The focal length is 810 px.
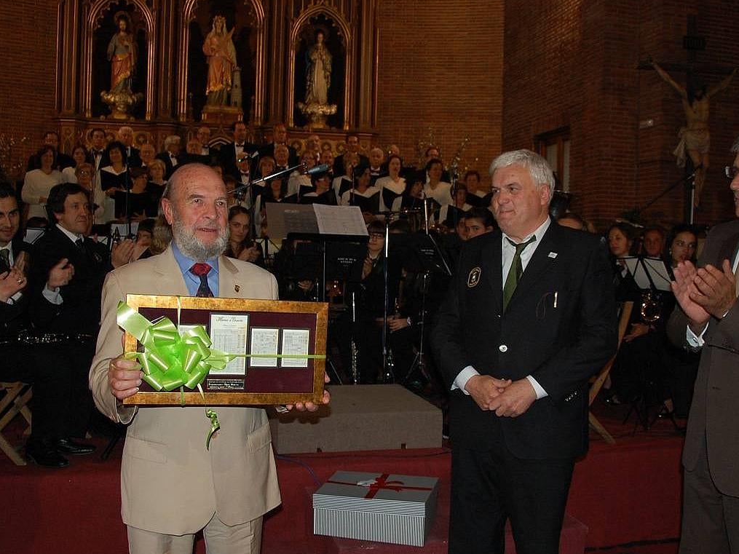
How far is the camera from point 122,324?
7.41 ft

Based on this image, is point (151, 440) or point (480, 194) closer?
point (151, 440)

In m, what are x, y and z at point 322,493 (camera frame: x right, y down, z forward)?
(-0.22, 1.04, 3.87)

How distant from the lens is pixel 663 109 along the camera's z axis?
1216 centimetres

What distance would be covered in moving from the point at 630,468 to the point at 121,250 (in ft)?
11.3

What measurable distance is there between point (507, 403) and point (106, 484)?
239 centimetres

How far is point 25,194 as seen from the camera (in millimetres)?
10921

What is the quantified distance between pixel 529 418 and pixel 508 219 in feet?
2.56

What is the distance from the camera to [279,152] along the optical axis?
12.0 meters

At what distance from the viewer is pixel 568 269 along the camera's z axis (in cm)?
316

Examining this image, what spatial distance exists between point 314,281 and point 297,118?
934 cm

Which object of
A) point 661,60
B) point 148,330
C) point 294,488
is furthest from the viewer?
point 661,60

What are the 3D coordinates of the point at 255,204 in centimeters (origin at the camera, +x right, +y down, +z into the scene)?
(-149, -95, 1059)

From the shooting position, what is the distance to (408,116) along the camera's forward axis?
16.6 meters

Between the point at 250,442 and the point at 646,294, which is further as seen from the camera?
the point at 646,294

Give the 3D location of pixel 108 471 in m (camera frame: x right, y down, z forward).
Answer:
(-1.40, 1.04, 4.35)

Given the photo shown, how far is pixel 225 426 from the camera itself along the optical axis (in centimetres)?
270

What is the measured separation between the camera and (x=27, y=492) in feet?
13.8

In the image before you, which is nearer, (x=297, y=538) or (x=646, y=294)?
(x=297, y=538)

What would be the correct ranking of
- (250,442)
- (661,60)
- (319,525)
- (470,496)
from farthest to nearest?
(661,60)
(319,525)
(470,496)
(250,442)

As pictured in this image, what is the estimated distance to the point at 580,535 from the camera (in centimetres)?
378

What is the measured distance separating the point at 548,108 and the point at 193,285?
12977mm

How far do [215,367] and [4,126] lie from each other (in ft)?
46.6
